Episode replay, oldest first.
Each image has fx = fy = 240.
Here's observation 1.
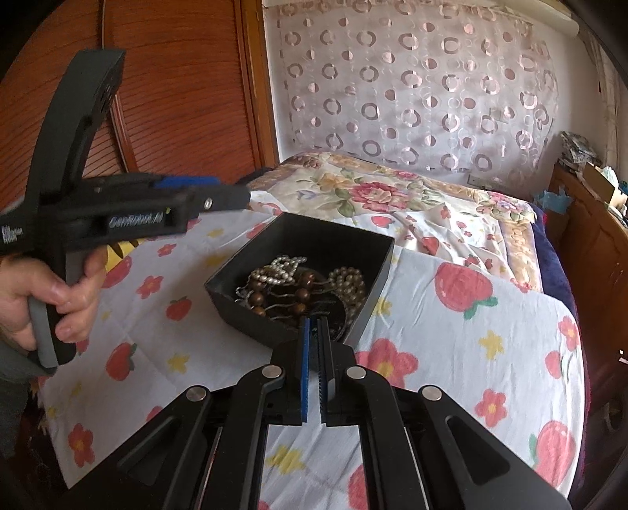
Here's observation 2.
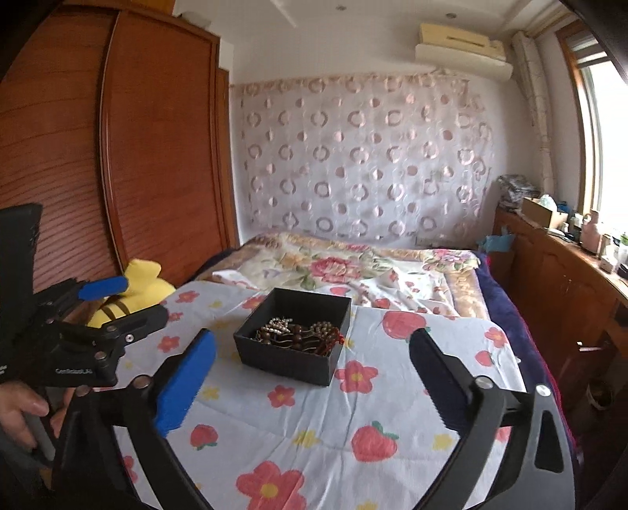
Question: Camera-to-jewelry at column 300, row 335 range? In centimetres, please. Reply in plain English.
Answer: About 32.6 cm.

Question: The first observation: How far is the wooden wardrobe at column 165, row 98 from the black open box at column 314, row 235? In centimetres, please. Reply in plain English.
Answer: Roughly 90.3 cm in a straight line.

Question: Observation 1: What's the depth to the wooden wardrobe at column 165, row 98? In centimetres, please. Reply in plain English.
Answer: Roughly 62.8 cm from the viewpoint.

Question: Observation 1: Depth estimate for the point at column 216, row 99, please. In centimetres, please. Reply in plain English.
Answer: Close to 84.8 cm.

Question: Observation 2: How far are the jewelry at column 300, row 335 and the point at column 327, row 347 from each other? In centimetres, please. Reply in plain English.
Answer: roughly 4.2 cm

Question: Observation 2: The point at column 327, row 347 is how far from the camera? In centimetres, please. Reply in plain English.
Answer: The camera is 30.8 cm from the point at column 327, row 347.

